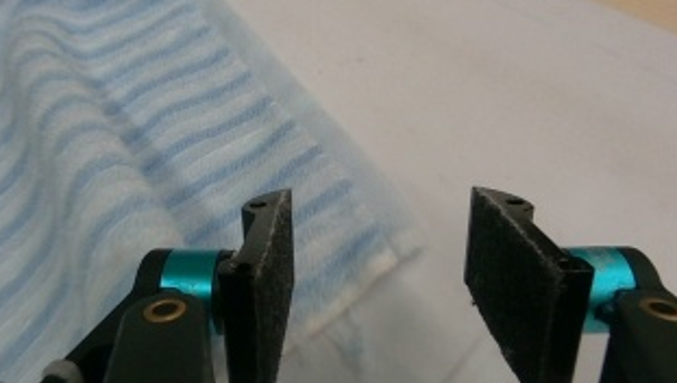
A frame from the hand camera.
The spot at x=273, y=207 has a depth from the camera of 94 millimeters.
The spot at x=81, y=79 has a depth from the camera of 202 millimeters.
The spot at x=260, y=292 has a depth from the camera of 72 millimeters.
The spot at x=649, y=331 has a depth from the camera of 63 millimeters.
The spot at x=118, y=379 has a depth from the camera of 53 millimeters.
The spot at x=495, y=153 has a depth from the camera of 169 millimeters.
